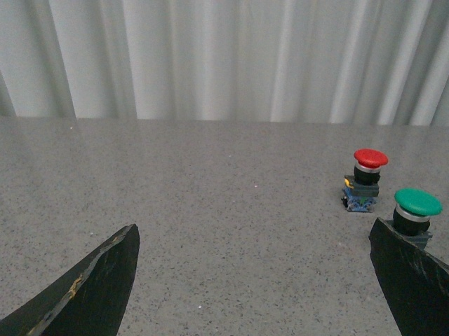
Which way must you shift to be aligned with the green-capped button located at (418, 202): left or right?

Measured against the claw, the green-capped button located at (418, 202) lies right.

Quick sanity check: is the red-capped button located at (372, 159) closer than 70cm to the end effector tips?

yes

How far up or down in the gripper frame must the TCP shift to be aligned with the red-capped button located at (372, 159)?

The TCP, moving up or down in the tool frame to center on the red-capped button located at (372, 159), needs to go 7.9cm down.

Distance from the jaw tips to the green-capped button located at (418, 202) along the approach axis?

The fingertips would come level with the green-capped button located at (418, 202) after a forward move of 12.4cm.

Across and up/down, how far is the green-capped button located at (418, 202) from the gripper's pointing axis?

To line the gripper up with the green-capped button located at (418, 202) in its own frame, it should move 16.5cm to the right and 7.9cm down.

